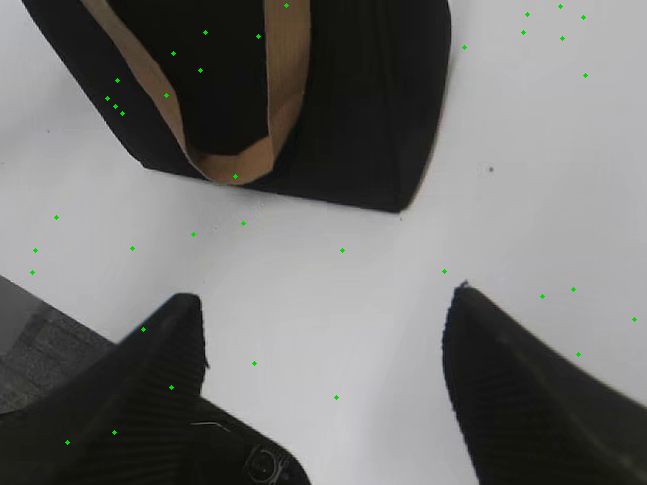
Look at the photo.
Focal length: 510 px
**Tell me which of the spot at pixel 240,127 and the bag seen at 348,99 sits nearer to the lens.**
the bag seen at 348,99

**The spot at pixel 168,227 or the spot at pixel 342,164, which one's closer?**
the spot at pixel 342,164

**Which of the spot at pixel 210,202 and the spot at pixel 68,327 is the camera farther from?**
the spot at pixel 68,327

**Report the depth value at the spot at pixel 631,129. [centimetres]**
37.3 cm

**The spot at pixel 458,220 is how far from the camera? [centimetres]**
37.9 cm

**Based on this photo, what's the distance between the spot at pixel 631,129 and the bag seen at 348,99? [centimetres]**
22.5 cm

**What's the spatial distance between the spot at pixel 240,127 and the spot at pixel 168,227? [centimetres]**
12.7 cm

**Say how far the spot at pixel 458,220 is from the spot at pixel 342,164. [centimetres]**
10.0 cm

